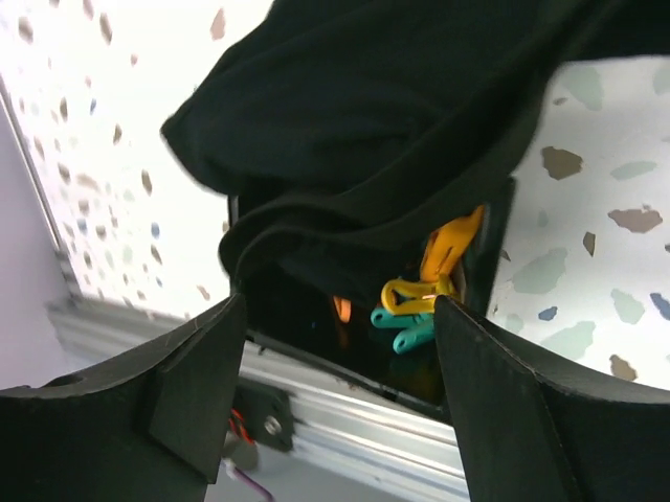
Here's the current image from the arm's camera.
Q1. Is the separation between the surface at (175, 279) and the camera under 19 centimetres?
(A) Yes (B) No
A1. (B)

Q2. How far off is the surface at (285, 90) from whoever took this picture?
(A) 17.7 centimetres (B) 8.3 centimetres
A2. (A)

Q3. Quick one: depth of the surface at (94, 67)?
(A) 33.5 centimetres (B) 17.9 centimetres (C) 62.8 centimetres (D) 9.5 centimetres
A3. (A)

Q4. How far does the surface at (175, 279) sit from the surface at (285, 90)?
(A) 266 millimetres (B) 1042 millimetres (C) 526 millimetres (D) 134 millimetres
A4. (A)

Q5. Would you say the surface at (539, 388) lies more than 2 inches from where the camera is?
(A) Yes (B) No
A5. (A)

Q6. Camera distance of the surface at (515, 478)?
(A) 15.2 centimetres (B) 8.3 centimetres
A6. (B)

